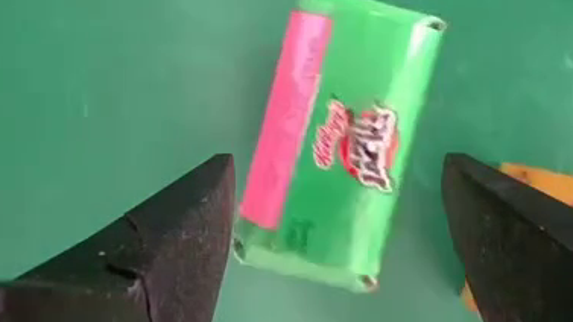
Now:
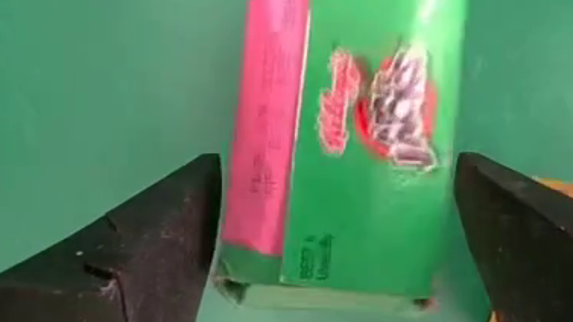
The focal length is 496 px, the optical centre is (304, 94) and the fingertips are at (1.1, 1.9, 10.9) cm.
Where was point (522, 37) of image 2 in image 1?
[500, 43]
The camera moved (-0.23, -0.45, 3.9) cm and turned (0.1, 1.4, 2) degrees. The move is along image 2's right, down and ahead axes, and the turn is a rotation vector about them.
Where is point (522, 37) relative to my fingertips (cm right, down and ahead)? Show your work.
Same point in image 1: (500, 43)
Lens distortion: small
Corrected for the turn = (500, 43) rotated by (-0.1, -1.4, -2) degrees = (484, 38)
Parallax in x = 484 - 522 = -38 px
Pixels from centre = 484 - 304 = 180 px
Depth = (focal length * move right - pixels from centre * move ahead) / parallax = (496 * (-0.23) - 180 * 3.9) / (-38) = (-114.08 - 702) / (-38) = -816.08 / (-38) = 21.5 cm
Right of the camera = (x - centre x) * depth / focal length = (522 - 304) * 21.5 / 496 = 9.4 cm
Down from the camera = (y - centre y) * depth / focal length = (37 - 94) * 21.5 / 496 = -2.5 cm
From the fingertips = (right, down, depth) - fingertips = (9.4, -2.5, 21.5) - (1.1, 1.9, 10.9) = (8.3, -4.4, 10.6) cm
Between the fingers? no
